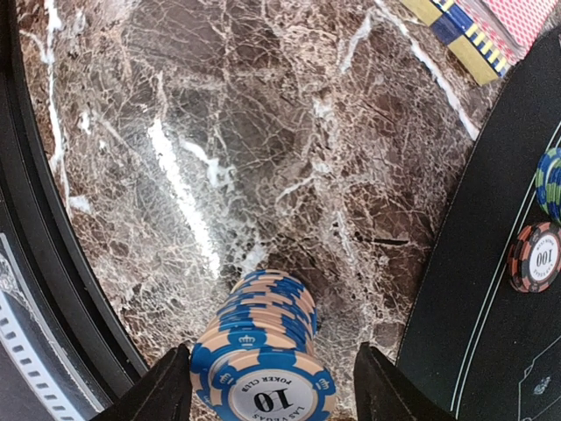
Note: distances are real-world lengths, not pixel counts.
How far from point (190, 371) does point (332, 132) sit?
0.11m

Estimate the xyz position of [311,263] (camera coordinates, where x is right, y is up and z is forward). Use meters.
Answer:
(0.017, -0.023, 0.132)

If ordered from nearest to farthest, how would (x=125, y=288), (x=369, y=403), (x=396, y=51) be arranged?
(x=369, y=403)
(x=396, y=51)
(x=125, y=288)

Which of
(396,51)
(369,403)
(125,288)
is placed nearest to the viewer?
(369,403)

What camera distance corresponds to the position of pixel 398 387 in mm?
64

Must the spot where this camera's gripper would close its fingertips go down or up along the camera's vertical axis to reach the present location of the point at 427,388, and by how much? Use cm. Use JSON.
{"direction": "down", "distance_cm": 5.2}

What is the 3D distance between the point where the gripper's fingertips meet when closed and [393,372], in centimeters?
4.1

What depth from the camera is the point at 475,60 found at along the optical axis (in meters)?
0.10

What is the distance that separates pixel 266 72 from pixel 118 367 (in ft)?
0.58

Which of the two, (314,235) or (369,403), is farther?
(314,235)

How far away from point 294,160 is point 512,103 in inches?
4.78

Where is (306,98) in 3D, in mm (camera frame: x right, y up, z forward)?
(14, 48, 122)

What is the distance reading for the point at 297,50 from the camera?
11.9cm

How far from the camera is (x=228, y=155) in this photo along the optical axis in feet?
0.42

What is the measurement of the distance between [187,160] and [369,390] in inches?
4.49

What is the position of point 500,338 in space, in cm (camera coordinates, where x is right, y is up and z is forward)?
(13.8, -7.7, 13.4)

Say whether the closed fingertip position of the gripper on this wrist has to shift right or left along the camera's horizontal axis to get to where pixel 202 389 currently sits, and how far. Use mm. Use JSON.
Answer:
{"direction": "left", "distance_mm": 23}

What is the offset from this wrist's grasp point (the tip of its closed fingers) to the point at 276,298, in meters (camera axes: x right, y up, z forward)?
(0.001, 0.021, 0.009)

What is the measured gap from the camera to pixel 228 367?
0.08 meters

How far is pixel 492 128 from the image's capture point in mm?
118

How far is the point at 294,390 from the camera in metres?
0.08

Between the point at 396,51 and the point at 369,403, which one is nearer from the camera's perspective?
the point at 369,403

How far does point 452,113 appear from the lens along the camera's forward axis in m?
0.12

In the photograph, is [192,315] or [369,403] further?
[192,315]

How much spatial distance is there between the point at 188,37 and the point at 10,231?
0.15 metres

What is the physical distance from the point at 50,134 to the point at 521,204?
10.03 inches

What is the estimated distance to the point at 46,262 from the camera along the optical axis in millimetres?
137
